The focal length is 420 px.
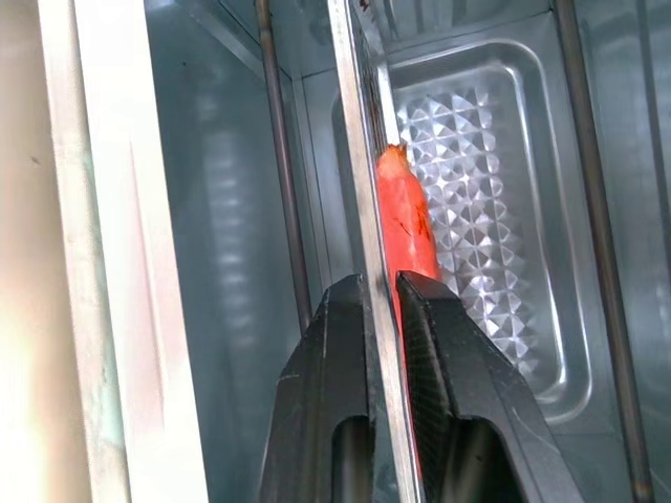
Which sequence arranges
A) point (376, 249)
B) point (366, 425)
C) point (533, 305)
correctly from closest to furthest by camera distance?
point (366, 425)
point (376, 249)
point (533, 305)

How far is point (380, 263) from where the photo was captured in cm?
9.4

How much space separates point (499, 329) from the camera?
31.4 cm

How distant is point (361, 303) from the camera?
79mm

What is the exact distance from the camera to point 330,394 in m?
0.062

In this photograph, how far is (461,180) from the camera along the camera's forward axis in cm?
32.3

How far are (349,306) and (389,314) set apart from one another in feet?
0.060

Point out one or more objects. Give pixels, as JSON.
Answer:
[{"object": "sausage tray", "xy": [369, 156]}]

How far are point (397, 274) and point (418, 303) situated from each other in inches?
0.73

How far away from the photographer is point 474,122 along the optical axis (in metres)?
0.321

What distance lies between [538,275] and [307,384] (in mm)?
300

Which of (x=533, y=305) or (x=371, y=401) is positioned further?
(x=533, y=305)

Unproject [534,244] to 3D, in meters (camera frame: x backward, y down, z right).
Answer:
(-0.316, -0.005, 0.157)

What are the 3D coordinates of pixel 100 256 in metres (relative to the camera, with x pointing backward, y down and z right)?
(-0.094, 0.001, -0.053)

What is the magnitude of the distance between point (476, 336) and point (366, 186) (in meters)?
0.045

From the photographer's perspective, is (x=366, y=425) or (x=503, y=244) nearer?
(x=366, y=425)

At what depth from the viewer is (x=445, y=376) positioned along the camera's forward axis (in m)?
0.064

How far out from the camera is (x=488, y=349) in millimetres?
68
